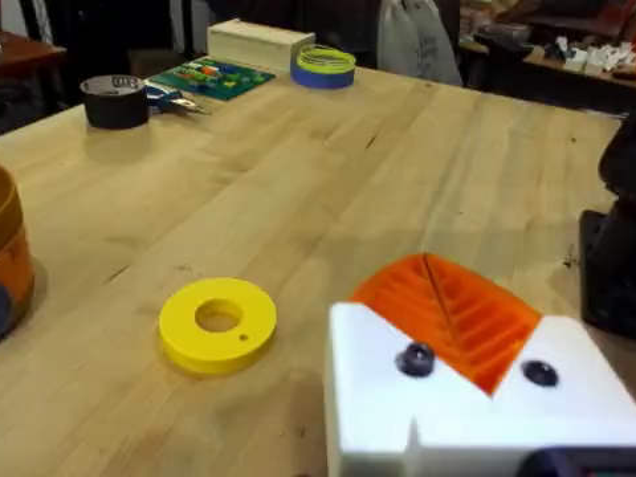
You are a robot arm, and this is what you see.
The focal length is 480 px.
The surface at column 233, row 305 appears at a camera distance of 38.2 cm.
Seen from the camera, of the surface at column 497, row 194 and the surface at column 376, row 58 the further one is the surface at column 376, row 58.
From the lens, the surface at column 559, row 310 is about 43.1 cm away.
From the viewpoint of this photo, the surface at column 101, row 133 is 64.6 cm away.
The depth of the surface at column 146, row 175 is 56.4 cm.
